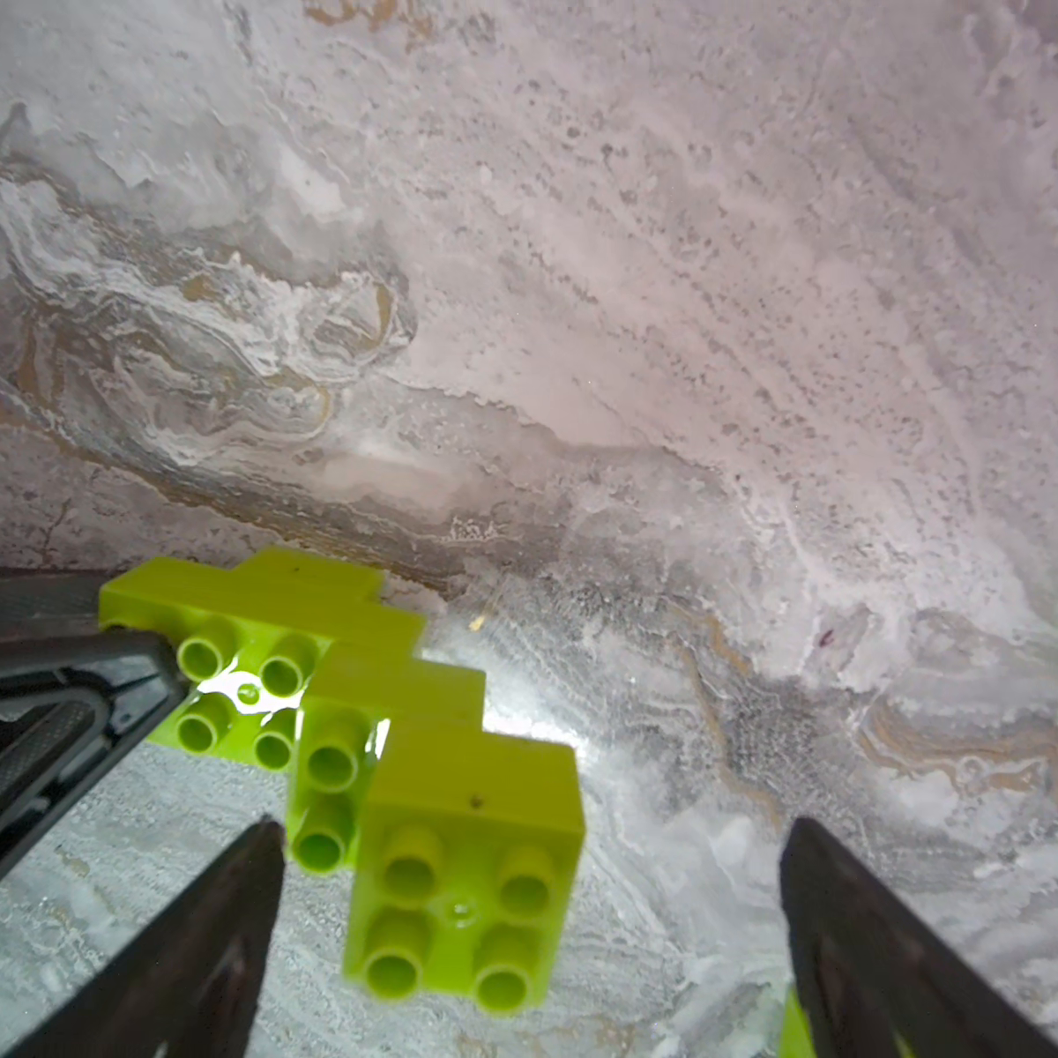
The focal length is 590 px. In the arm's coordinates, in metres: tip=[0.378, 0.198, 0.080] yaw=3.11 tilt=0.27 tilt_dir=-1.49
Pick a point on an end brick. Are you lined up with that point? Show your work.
End brick: at (467, 861)
Going straight down, the gripper lands at: (526, 856)
Error right in the image ≈ -0.008 m
Error up in the image ≈ 0.008 m
Image right, in the arm's axes = (cos(yaw), sin(yaw)) = (cos(3.11), sin(3.11)) = (-1.000, 0.032)
Image up, in the arm's axes = (-sin(yaw), cos(yaw)) = (-0.032, -1.000)
Move = error right × image right + error up × image up = -0.008 × (-1.000, 0.032) + 0.008 × (-0.032, -1.000) = (0.008, -0.008) m
Target = tip + move = (0.378, 0.198) + (0.008, -0.008) = (0.386, 0.190) m
Length of the move = √(0.008² + (-0.008)²) = 0.011 m
Lined up (within 0.02 m)? 0.011 < 0.02, so yes
